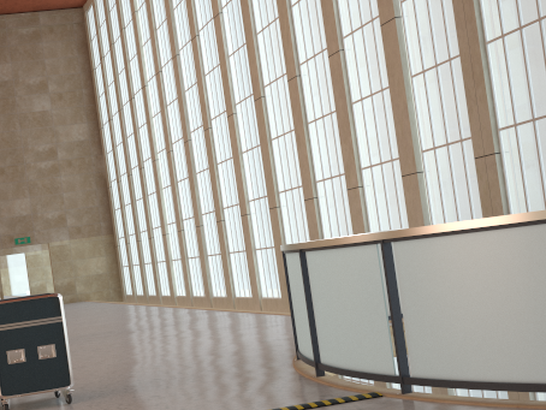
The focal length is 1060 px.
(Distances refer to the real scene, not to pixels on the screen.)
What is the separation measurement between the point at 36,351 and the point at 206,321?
1424 cm

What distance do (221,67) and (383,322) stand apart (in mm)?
26590

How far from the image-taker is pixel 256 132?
35.2 metres

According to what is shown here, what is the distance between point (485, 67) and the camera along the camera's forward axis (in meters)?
21.2

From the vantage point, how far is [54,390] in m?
14.2

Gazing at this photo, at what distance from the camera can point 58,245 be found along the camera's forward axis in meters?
61.5

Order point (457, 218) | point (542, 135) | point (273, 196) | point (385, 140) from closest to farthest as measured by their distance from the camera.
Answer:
point (542, 135) → point (457, 218) → point (385, 140) → point (273, 196)

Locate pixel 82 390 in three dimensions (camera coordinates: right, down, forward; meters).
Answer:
(-2.87, 2.80, 15.81)

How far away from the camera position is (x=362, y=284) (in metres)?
12.1

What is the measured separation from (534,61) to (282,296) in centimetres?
1604

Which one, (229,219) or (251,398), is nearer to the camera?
(251,398)

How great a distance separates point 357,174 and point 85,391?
1335 cm

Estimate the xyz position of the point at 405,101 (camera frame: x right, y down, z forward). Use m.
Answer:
(2.92, -2.29, 24.45)

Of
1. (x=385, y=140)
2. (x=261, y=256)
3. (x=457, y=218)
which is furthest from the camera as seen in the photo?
(x=261, y=256)

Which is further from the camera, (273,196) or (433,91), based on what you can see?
(273,196)

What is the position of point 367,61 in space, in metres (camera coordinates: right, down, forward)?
(2.24, -3.45, 26.42)

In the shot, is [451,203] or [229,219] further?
[229,219]

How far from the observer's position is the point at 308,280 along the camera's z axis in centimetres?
1387

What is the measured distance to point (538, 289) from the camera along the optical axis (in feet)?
32.7

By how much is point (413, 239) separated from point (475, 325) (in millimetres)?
1142

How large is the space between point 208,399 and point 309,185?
18.0m

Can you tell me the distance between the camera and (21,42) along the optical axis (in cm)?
6179

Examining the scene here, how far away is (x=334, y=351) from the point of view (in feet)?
42.9
